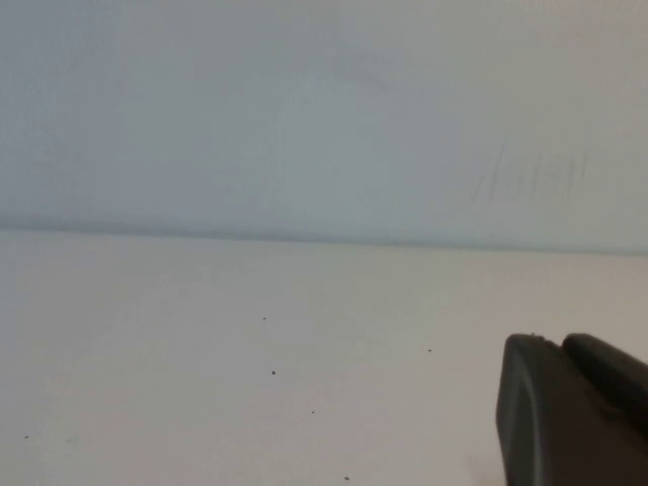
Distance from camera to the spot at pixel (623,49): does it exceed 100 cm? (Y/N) N
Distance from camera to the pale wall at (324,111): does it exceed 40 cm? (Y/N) Y
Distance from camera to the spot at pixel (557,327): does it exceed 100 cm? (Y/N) N
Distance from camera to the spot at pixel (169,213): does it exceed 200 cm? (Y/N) N
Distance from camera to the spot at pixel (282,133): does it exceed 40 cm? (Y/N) Y
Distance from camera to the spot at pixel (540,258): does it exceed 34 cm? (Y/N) Y
